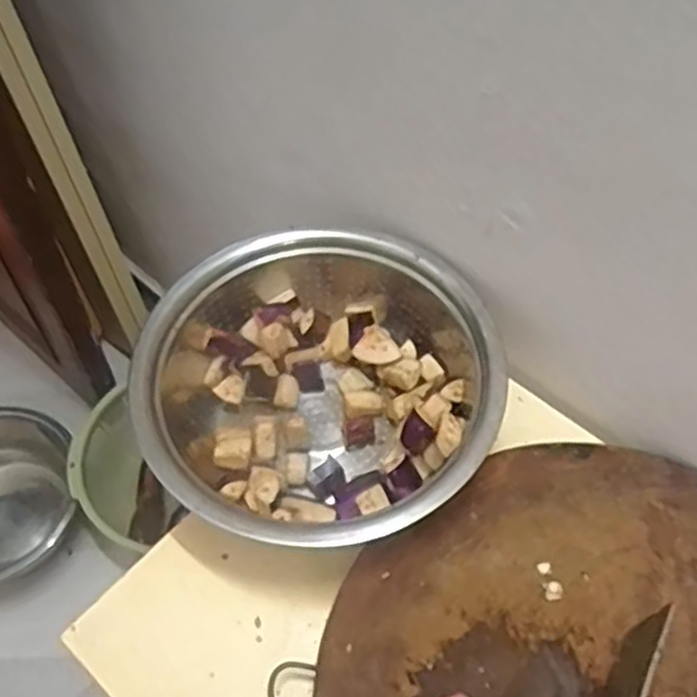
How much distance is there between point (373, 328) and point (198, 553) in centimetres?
23.4

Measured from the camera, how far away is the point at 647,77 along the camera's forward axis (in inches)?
16.68

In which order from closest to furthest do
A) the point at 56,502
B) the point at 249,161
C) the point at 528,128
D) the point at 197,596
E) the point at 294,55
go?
the point at 528,128 → the point at 197,596 → the point at 56,502 → the point at 294,55 → the point at 249,161

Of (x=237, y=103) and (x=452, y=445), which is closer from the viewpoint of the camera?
(x=452, y=445)

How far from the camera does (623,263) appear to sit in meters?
0.528

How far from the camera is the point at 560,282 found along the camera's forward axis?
0.579 meters

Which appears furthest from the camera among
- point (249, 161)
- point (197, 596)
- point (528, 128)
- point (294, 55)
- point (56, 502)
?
point (249, 161)

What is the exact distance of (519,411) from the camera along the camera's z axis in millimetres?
661

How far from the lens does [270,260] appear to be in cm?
66.5

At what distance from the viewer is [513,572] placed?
0.539 m

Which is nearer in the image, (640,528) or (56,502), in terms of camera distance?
(640,528)

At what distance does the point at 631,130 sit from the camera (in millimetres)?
457

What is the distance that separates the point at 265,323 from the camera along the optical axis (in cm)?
64.3

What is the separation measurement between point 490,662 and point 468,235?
1.055 feet

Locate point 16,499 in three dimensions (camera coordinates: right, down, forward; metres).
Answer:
(-0.499, 0.226, 1.120)

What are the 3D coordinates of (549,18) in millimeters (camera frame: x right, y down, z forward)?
(118, -193, 437)

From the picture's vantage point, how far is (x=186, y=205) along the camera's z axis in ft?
4.703

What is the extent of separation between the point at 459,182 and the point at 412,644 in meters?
0.345

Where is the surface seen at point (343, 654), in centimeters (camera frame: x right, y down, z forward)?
(-0.3, 20.9, 50.9)

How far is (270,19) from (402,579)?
996 mm

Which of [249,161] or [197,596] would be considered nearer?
[197,596]

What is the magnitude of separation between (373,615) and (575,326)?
0.270 meters

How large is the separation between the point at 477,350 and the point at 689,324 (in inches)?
6.13
